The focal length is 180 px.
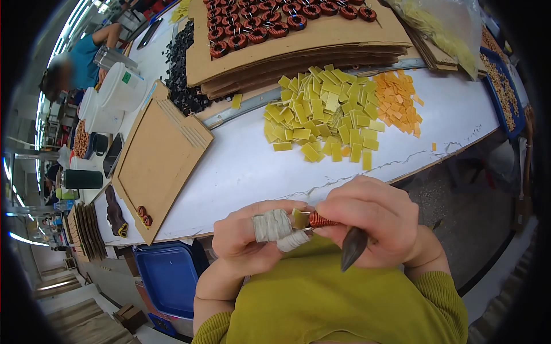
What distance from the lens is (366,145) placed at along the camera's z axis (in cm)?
24.7

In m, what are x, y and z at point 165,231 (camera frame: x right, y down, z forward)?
(-0.252, 0.134, 0.335)

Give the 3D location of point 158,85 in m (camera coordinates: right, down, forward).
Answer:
(-0.268, -0.205, 0.303)

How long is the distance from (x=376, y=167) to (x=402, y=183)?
26.58 inches

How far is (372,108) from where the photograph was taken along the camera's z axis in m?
0.241

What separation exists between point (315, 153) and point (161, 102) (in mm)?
336

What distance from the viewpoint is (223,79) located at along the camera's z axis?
0.781 feet

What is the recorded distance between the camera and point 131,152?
34.2cm

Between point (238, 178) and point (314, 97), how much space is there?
177mm

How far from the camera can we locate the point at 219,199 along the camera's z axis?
1.000 feet

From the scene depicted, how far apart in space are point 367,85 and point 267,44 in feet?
0.573

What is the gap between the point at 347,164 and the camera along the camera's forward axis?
25.5cm

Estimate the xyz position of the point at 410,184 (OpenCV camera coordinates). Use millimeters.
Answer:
(700, 56, 705)

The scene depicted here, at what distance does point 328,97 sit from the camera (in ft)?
0.731

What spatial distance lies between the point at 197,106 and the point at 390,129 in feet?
1.130

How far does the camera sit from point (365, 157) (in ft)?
0.812

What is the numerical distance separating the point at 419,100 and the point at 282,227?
0.325 m

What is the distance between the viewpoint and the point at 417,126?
224 mm
